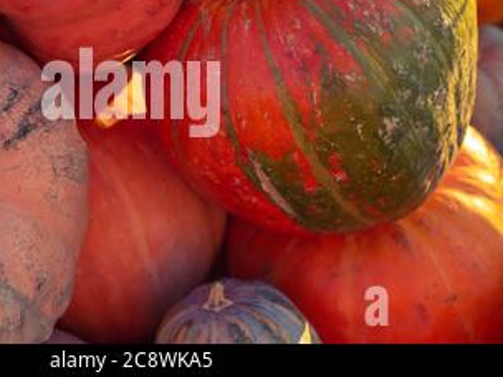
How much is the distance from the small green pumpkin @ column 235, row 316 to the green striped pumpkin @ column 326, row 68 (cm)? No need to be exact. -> 22 cm.
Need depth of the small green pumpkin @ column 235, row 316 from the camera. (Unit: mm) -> 1181 mm.
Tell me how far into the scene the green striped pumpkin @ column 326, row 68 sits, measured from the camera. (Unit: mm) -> 1162 mm.
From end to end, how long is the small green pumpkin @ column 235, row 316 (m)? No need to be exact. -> 0.12 m.
